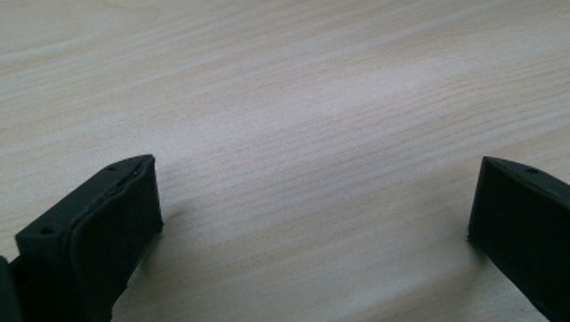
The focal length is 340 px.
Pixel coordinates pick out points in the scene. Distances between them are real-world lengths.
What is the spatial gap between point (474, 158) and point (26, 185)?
0.142 m

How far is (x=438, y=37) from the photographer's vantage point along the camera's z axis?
133 millimetres

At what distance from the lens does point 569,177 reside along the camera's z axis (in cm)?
10.7

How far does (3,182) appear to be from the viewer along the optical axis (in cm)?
10.7

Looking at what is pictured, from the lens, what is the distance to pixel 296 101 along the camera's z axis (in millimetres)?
120

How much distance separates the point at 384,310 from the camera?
92 millimetres

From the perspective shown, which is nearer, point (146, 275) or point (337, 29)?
point (146, 275)

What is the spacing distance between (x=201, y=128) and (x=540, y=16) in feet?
0.469

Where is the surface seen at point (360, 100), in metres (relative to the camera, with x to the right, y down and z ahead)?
(0.027, -0.021, 0.120)

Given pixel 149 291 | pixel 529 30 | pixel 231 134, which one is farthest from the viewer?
pixel 529 30

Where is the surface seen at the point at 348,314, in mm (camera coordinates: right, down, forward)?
(17, 41, 91)

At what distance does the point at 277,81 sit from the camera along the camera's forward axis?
124 millimetres

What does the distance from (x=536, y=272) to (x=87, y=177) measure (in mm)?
121

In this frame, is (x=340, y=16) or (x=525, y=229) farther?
(x=340, y=16)

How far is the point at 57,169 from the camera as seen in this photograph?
10.9cm

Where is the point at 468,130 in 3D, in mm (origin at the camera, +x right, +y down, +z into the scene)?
(62, -10, 115)

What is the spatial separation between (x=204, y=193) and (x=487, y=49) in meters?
0.118

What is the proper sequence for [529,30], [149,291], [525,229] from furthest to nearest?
[529,30] → [149,291] → [525,229]

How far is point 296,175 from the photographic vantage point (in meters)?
0.108

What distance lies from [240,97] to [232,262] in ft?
0.187

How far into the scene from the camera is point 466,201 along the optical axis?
0.341 feet

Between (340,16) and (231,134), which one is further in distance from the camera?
(340,16)
